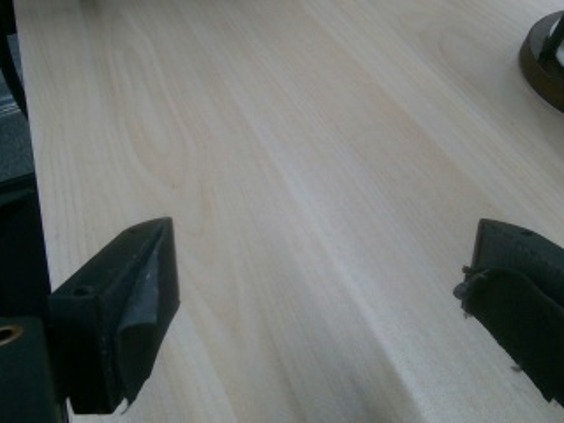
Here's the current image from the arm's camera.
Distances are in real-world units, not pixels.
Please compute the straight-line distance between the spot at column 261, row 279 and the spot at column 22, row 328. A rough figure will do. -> Roughly 99 mm.
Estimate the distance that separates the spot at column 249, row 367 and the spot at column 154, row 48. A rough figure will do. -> Roughly 208 mm.
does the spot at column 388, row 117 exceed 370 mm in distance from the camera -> No.
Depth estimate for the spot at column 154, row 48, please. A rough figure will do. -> Roughly 247 mm.
